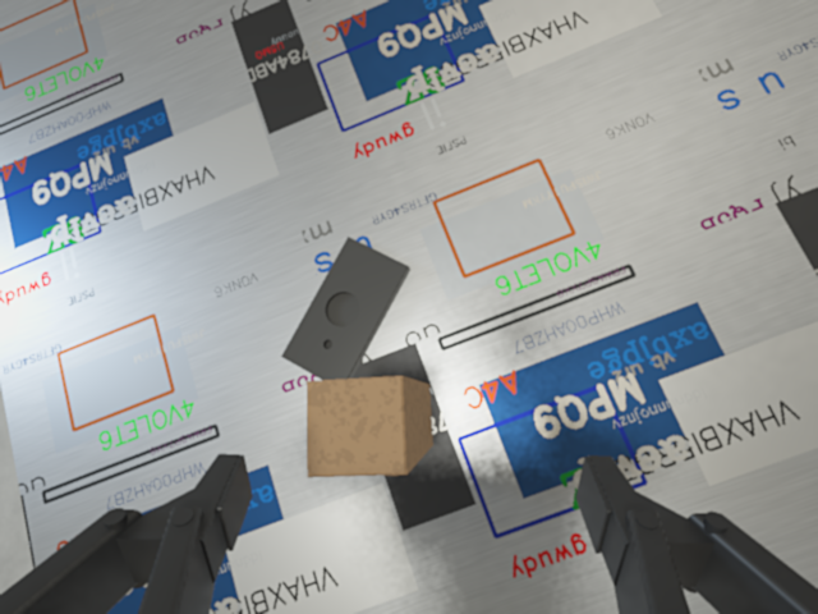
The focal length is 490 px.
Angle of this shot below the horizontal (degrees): 77
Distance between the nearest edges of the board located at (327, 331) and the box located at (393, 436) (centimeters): 1.2
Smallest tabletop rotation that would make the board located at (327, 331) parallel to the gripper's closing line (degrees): 62
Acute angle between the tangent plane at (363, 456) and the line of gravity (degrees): 90
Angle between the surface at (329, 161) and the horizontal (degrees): 0
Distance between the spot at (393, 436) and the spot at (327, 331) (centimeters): 13.1
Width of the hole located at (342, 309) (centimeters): 2.2
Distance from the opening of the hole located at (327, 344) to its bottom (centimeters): 0.6
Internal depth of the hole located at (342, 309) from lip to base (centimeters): 0.5
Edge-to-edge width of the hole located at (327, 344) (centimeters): 0.6
